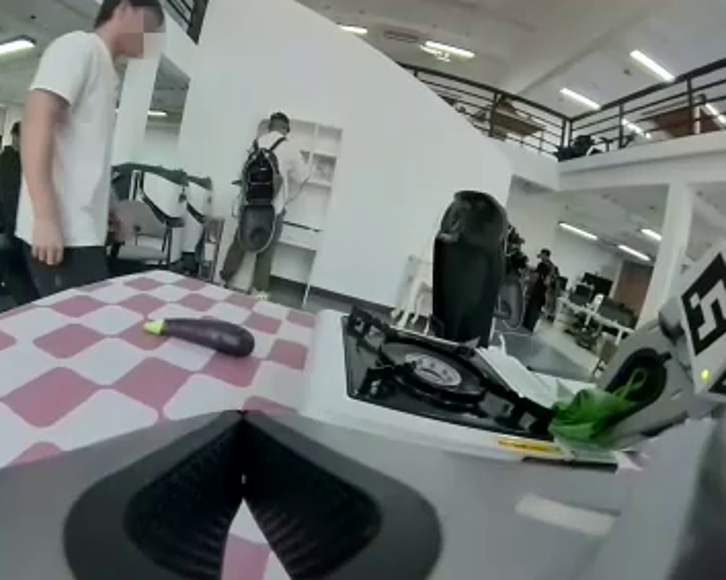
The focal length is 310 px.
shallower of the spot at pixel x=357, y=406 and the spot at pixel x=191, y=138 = The spot at pixel x=357, y=406
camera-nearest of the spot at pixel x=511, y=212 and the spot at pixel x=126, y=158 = The spot at pixel x=126, y=158
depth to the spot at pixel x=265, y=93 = 2.96 meters
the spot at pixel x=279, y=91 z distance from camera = 2.98 meters
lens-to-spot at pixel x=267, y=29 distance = 2.80 meters
